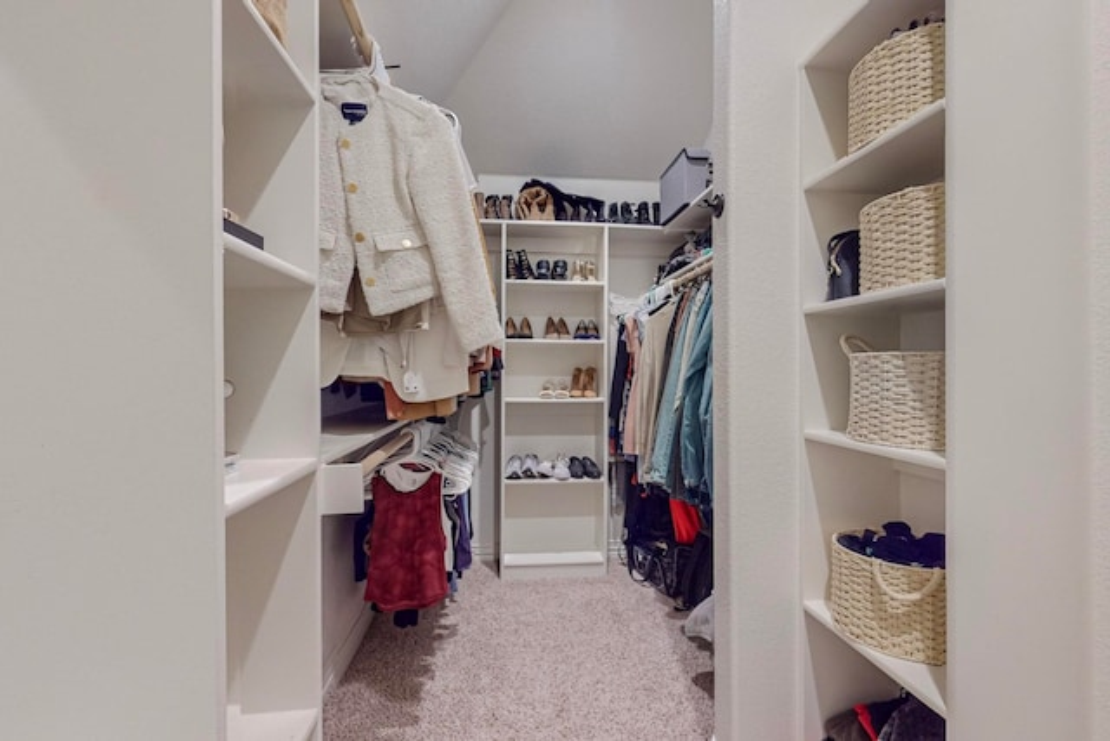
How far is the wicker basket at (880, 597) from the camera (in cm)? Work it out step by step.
Edge pixels: (882, 529), (881, 653)
Actual size ≈ 23.6 cm
Size in pixels = sqrt((882 - 881)^2 + (653 - 529)^2) = 124 px
Focal length ≈ 510 px
Depth = focal length * actual size / size in pixels = 510 * 23.6 / 124 = 97.1 cm
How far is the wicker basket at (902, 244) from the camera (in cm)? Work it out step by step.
Edge pixels: (903, 188), (903, 286)
Actual size ≈ 18.5 cm
Size in pixels = 286 - 188 = 98 px
Depth = focal length * actual size / size in pixels = 510 * 18.5 / 98 = 96.3 cm
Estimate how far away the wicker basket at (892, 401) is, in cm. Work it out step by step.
Edge pixels: (843, 335), (942, 451)
Actual size ≈ 29.2 cm
Size in pixels = sqrt((942 - 843)^2 + (451 - 335)^2) = 153 px
Depth = focal length * actual size / size in pixels = 510 * 29.2 / 153 = 97.3 cm
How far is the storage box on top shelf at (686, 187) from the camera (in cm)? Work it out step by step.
Edge pixels: (710, 154), (659, 208)
Actual size ≈ 32.4 cm
Size in pixels = sqrt((710 - 659)^2 + (208 - 154)^2) = 74 px
Depth = focal length * actual size / size in pixels = 510 * 32.4 / 74 = 223.3 cm
